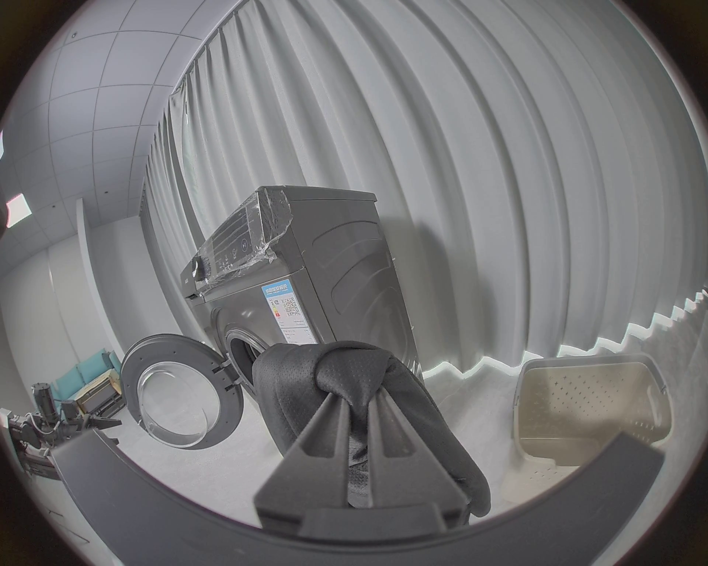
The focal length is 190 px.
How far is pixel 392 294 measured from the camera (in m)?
0.53

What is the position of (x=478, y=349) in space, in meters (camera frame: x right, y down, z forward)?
(0.560, 0.304, 0.751)

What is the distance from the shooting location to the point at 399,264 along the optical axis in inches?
28.94

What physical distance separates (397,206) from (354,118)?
1.274 feet

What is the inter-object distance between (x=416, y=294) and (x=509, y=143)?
66.3 cm

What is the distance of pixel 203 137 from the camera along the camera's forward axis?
0.96 meters

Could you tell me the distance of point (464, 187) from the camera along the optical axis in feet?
1.93

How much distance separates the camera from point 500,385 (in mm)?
623

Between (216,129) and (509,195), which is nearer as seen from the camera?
(509,195)

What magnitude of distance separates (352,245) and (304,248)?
14.0 centimetres

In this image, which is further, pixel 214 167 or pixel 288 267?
pixel 214 167

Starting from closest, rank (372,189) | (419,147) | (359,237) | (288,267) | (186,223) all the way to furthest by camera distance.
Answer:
(288,267), (359,237), (419,147), (372,189), (186,223)

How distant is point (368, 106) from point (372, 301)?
771mm

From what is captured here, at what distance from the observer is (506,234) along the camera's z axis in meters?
0.52

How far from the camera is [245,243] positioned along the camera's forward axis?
0.25m

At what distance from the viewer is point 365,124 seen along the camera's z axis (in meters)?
0.61

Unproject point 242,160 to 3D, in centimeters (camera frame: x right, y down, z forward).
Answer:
(-65.8, -72.0, 91.0)

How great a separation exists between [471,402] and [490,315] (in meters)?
0.37

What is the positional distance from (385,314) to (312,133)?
0.79 m

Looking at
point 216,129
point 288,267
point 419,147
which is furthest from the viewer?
point 216,129

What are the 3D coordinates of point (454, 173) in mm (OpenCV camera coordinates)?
(359, -392, 585)

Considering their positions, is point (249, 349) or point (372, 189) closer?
point (249, 349)

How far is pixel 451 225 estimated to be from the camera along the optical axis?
2.004 feet
